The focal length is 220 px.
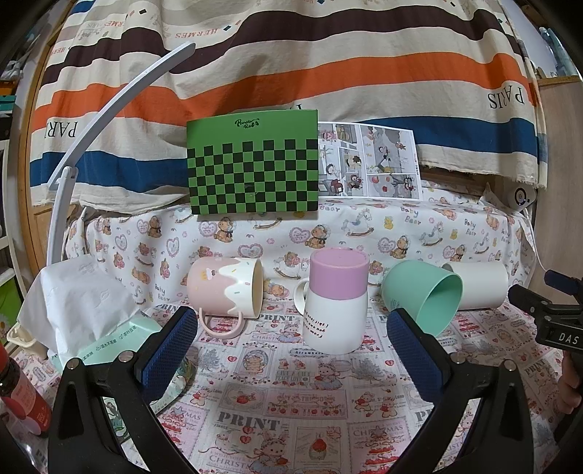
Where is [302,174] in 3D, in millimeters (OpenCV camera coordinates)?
(16, -85, 267)

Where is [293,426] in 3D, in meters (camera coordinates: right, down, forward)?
(0.003, 0.151, 0.139)

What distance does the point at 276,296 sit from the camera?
34.6 centimetres

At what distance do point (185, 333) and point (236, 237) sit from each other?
0.226 m

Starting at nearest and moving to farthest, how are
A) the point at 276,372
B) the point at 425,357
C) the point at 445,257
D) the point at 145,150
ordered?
the point at 425,357
the point at 276,372
the point at 145,150
the point at 445,257

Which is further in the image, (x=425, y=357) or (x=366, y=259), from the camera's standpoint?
(x=366, y=259)

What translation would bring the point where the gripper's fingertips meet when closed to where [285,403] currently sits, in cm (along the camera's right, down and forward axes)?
(-0.4, 10.9, 3.4)

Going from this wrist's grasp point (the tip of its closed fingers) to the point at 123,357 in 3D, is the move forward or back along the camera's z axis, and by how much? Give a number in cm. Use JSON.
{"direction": "back", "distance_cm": 7.1}

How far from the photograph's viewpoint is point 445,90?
27.1 centimetres

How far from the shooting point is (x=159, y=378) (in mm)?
63

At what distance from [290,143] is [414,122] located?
31.1 cm

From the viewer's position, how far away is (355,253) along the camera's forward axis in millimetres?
235

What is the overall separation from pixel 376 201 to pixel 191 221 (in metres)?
0.300

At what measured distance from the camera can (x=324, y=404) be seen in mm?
161

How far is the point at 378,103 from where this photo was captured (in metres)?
0.366

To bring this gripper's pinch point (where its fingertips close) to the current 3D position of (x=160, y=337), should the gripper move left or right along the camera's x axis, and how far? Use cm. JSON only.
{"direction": "left", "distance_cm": 5.3}

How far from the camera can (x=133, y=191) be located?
32.0 cm

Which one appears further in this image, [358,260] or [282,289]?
[282,289]

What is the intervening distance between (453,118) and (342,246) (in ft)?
1.115

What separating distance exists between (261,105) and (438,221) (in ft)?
1.168

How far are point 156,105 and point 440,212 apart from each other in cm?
49.8

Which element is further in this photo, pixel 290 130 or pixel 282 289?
pixel 282 289

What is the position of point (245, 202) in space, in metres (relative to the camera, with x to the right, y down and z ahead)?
(-0.057, -0.052, 0.280)

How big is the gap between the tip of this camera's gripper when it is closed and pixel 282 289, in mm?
215

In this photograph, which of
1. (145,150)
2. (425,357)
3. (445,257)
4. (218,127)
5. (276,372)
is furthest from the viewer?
(445,257)

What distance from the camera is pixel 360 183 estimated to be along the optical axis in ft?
1.251

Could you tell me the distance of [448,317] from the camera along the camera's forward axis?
23.4 centimetres
